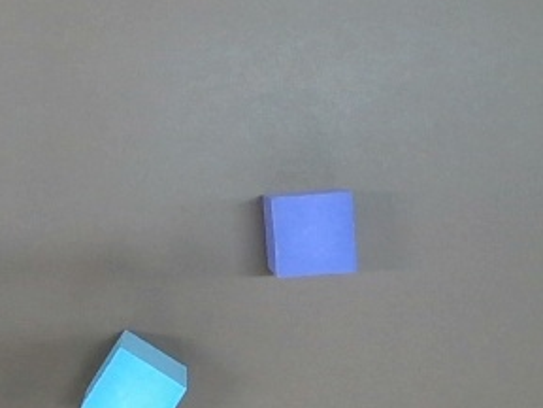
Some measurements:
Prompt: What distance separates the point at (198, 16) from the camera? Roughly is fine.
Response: 58 centimeters, roughly.

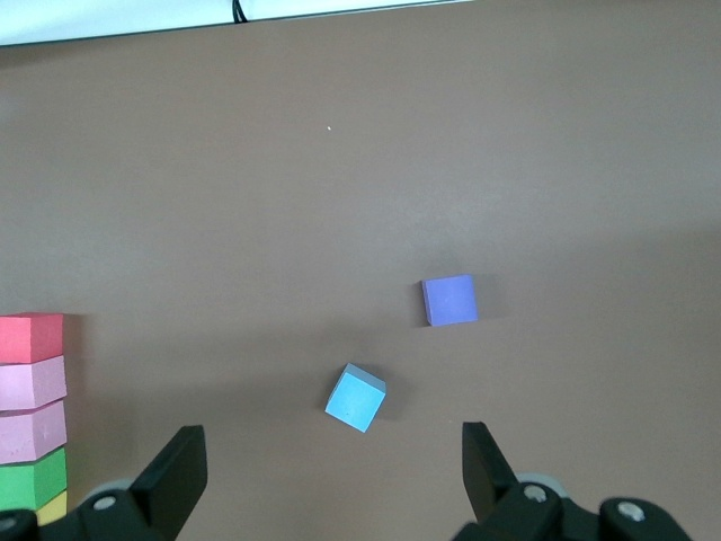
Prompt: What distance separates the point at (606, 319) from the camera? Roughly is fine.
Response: 61 centimeters, roughly.

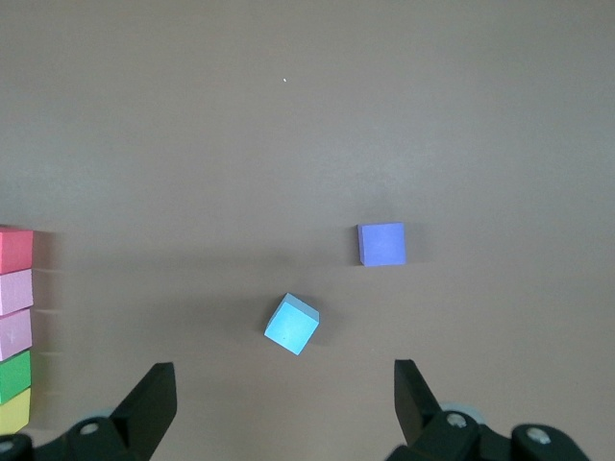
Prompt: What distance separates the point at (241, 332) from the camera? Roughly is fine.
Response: 61 centimeters, roughly.

